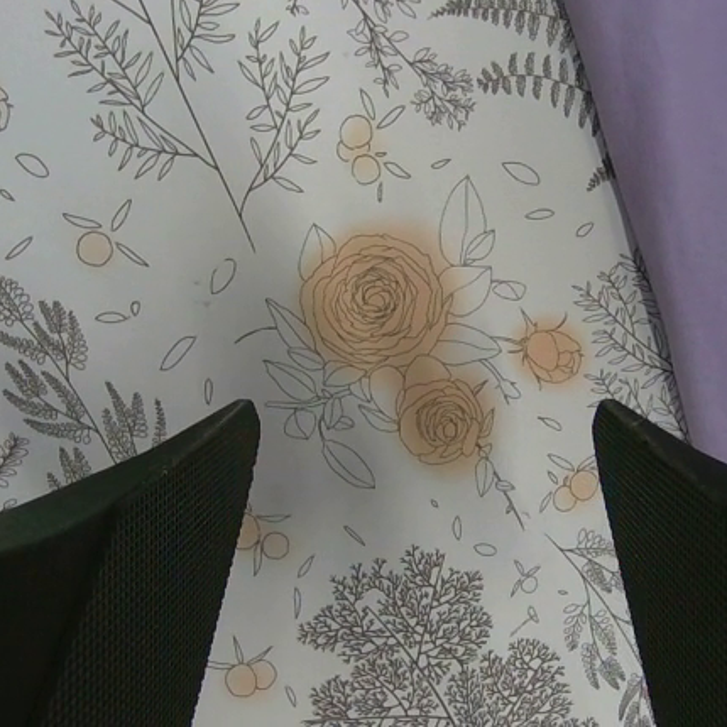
1. What distance is the bare floral cloth near 269,159 from the robot's fingertips, in inches?
It's 3.3 in.
